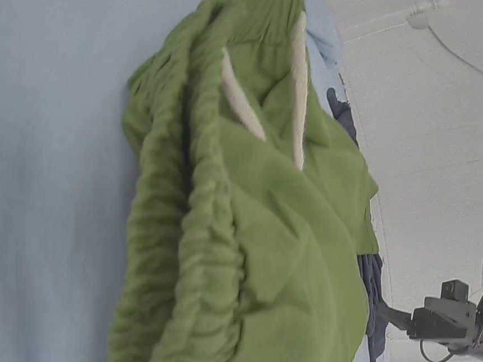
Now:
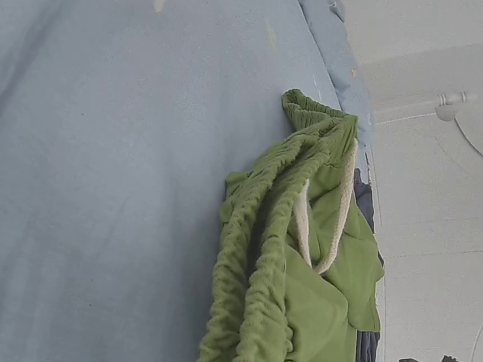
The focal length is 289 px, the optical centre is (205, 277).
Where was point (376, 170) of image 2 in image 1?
[352, 89]
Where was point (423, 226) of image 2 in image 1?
[411, 141]
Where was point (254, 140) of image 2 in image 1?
[167, 40]
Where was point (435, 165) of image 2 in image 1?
[416, 77]
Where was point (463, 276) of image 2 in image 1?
[461, 189]
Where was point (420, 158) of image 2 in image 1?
[398, 71]
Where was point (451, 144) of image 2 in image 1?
[429, 52]
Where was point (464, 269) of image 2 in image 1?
[461, 181]
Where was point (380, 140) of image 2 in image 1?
[353, 59]
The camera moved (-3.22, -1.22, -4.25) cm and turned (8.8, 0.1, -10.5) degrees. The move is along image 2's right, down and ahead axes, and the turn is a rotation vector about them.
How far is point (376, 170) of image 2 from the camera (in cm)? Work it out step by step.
Match in image 1: (352, 89)
Lens distortion: too large to triangulate
Depth by eye ≈ 108.4 cm
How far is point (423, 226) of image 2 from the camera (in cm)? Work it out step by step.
Match in image 1: (411, 141)
Lens distortion: too large to triangulate
Depth by eye ≈ 90.3 cm
